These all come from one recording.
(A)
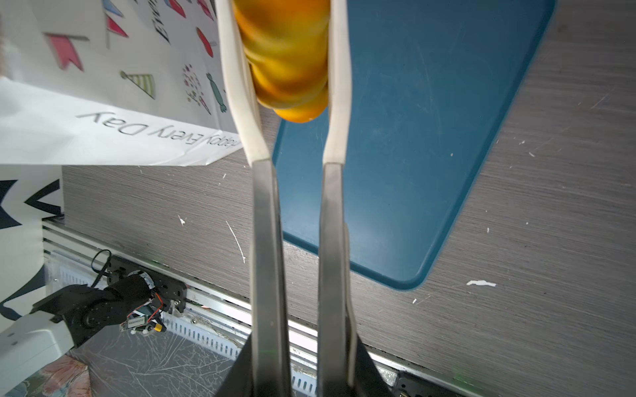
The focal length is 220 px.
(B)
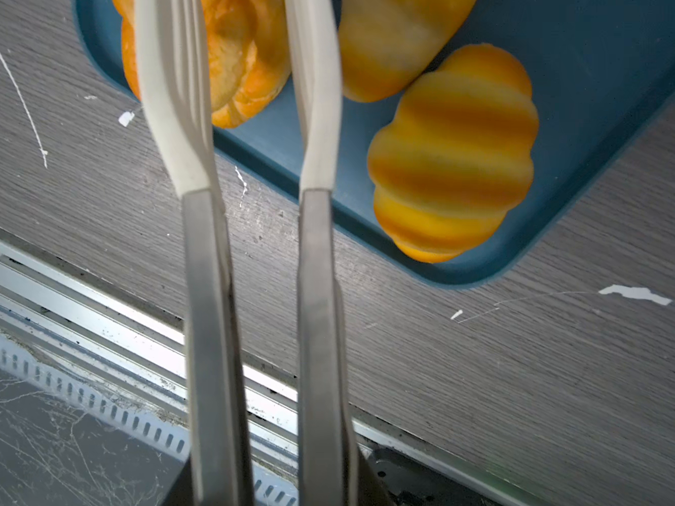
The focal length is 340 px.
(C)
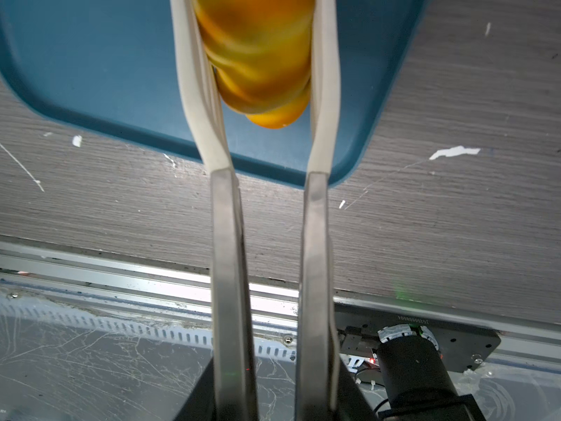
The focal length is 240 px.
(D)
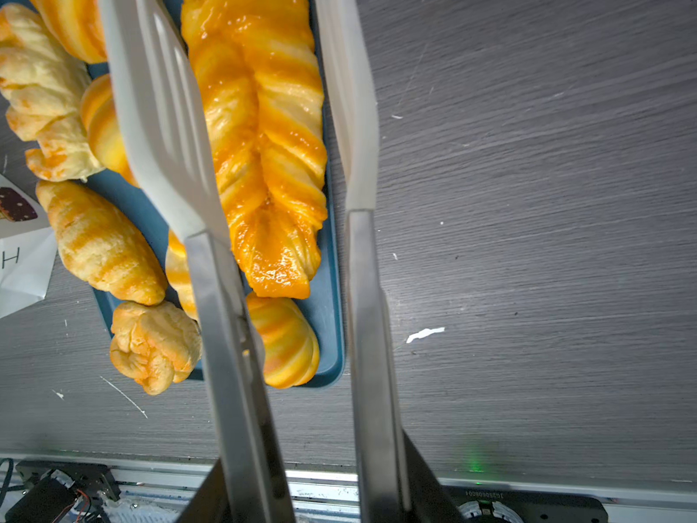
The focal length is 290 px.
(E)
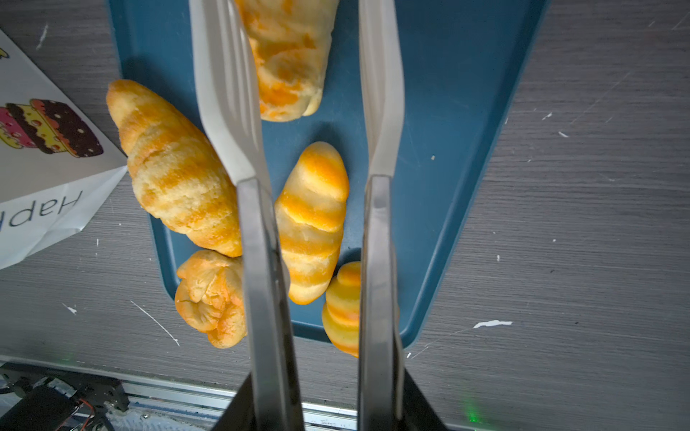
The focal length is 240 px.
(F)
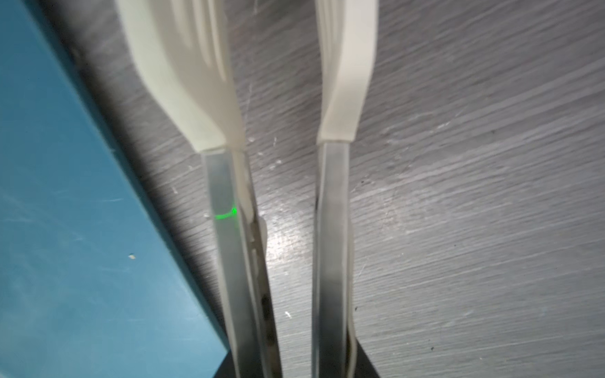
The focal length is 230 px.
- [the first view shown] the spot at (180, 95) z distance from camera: 0.202 metres.
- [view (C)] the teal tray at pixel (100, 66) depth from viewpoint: 0.166 metres.
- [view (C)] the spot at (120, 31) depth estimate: 0.155 metres.
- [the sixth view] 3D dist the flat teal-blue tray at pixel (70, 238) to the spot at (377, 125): 0.187 metres.
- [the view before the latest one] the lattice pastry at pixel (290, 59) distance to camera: 0.125 metres.
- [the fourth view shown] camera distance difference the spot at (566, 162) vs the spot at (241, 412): 0.149 metres.
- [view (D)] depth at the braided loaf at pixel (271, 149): 0.200 metres.
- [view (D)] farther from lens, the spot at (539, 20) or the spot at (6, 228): The spot at (6, 228).
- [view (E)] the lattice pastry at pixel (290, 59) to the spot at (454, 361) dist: 0.306 metres.
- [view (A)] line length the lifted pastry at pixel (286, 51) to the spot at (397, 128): 0.251 metres.
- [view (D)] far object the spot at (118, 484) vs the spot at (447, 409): The spot at (118, 484).
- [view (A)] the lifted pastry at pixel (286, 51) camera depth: 0.087 metres.
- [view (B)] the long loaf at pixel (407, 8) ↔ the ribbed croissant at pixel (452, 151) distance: 0.053 metres.
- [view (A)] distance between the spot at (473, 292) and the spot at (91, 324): 0.569 metres.
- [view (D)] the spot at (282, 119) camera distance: 0.187 metres.
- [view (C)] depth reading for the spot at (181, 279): 0.268 metres.
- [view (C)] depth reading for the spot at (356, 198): 0.206 metres.
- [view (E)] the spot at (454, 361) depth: 0.264 metres.
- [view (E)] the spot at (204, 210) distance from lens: 0.178 metres.
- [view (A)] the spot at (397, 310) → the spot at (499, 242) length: 0.164 metres.
